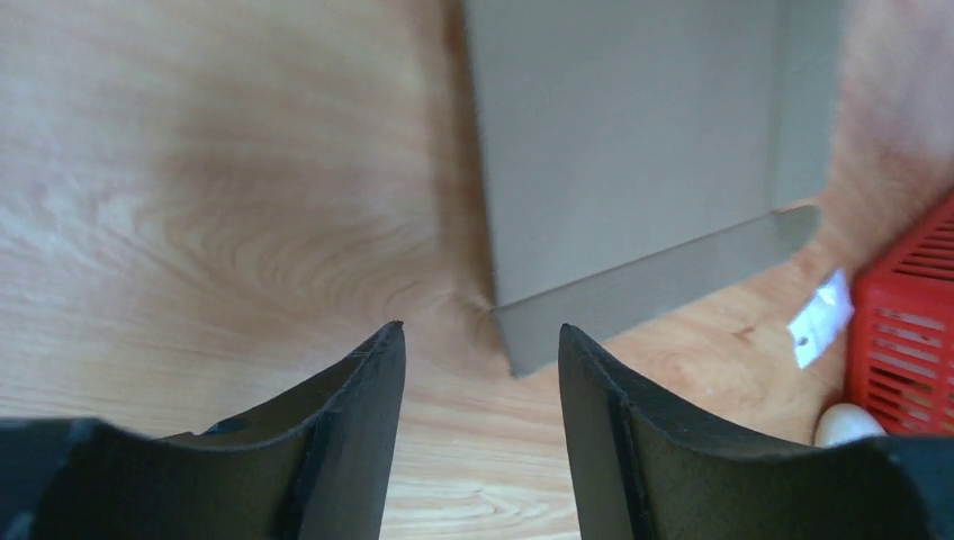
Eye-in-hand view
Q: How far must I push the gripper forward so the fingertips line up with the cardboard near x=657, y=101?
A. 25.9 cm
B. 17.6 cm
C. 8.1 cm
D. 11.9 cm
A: D.
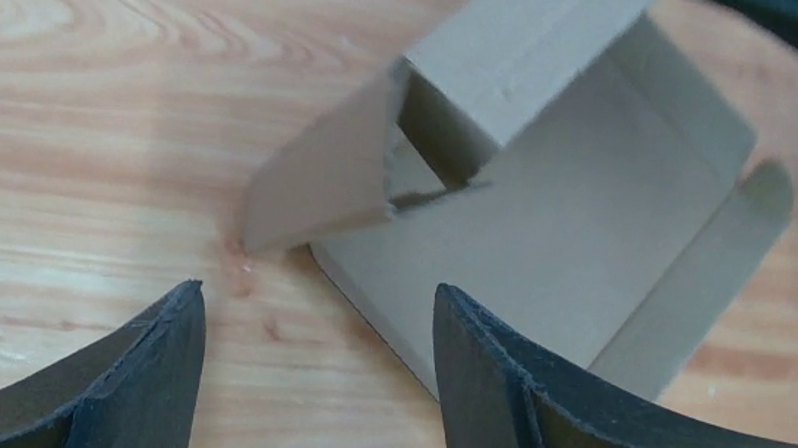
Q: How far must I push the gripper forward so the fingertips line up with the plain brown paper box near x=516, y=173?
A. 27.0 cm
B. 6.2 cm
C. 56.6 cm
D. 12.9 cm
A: D.
